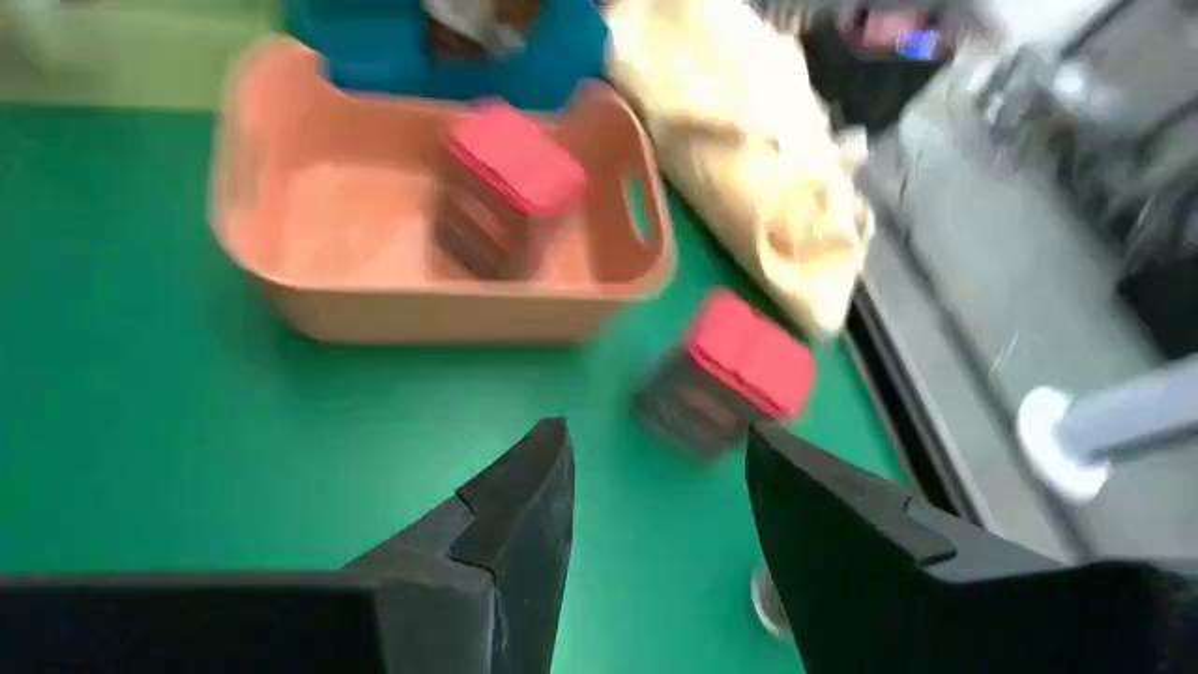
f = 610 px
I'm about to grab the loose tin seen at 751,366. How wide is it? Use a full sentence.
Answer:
To fit around the loose tin seen at 751,366, the fingers should spread 57 millimetres.
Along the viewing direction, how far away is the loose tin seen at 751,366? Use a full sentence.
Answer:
The camera depth at the loose tin seen at 751,366 is 295 millimetres.
